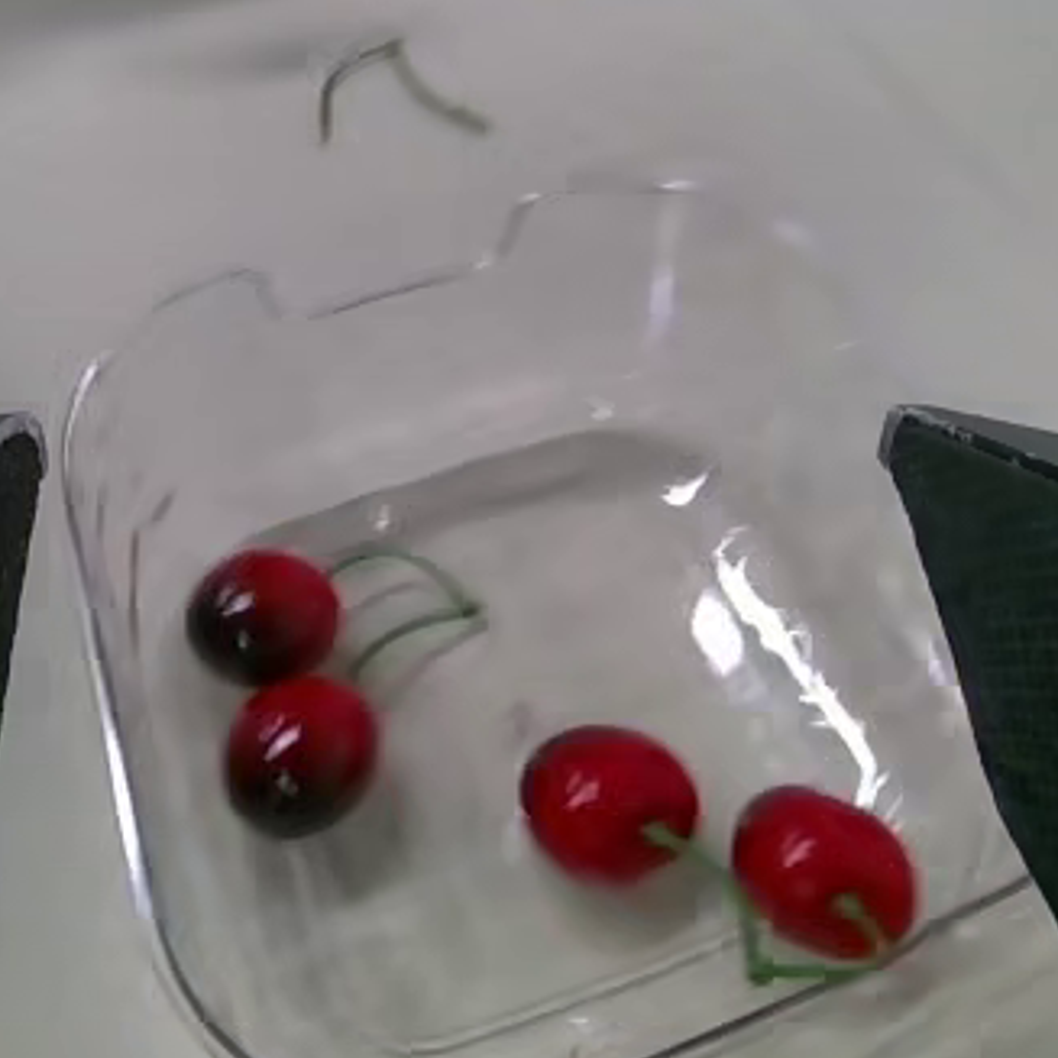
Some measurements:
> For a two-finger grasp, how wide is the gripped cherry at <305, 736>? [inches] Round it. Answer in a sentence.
The span of the gripped cherry at <305, 736> from edge to edge is 1 inch.
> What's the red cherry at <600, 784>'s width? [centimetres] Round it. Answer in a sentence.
The real-world width of the red cherry at <600, 784> is close to 3 centimetres.
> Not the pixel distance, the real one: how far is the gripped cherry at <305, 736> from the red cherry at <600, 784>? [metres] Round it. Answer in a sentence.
The 3D distance between the gripped cherry at <305, 736> and the red cherry at <600, 784> comes to 0.05 metres.
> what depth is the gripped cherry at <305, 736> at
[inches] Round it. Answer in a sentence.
From the lens, the gripped cherry at <305, 736> is about 9 inches away.
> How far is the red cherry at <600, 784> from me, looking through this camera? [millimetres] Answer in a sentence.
The camera sees the red cherry at <600, 784> at a depth of 230 millimetres.
